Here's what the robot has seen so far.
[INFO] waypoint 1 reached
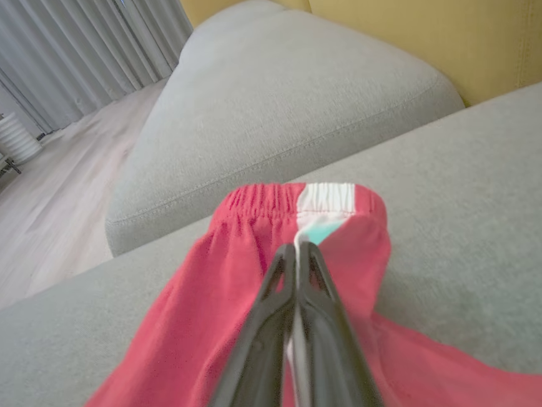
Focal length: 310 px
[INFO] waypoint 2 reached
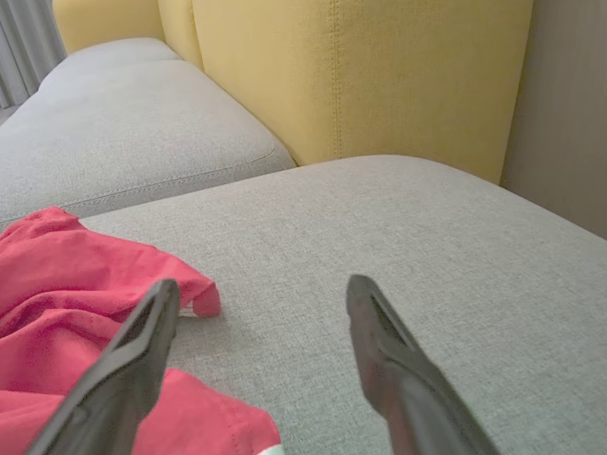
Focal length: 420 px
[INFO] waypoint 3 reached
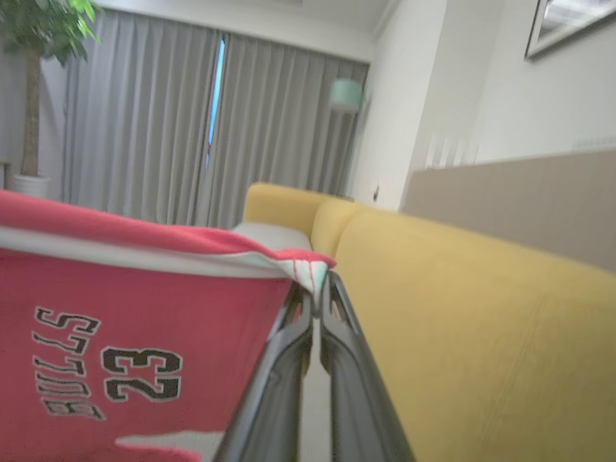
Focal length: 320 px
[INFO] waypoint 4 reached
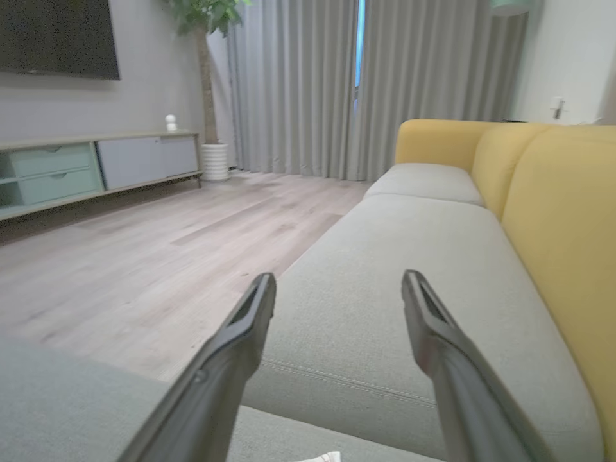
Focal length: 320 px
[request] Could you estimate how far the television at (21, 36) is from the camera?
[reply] Somewhere near 187.1 centimeters.
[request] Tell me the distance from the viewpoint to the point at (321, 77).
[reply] 336.8 centimeters or so.
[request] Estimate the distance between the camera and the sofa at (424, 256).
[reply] The camera is 70.9 centimeters from the sofa at (424, 256).
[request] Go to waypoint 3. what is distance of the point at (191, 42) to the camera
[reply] Looks like 323.5 centimeters.
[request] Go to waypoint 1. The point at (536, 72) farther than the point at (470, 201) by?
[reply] By about 17.1 centimeters.
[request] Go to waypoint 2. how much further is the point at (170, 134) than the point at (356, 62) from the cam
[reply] Looks like 10.1 centimeters.
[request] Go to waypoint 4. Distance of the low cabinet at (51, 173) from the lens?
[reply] The depth is 189.0 centimeters.
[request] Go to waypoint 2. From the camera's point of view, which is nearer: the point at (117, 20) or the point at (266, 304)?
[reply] Pretty sure it's the point at (266, 304).
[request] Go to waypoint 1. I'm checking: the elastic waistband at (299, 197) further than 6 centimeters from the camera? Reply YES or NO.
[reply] YES
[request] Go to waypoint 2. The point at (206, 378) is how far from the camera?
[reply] Estimated at 19.7 centimeters.
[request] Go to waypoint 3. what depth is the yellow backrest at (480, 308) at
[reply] Its depth is about 37.9 centimeters.
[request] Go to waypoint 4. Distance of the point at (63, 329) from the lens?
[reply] 105.9 centimeters.
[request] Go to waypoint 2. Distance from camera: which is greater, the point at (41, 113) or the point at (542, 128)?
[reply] I think the point at (41, 113).
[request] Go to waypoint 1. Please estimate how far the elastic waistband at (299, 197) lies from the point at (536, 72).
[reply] About 40.3 centimeters, straight-line.
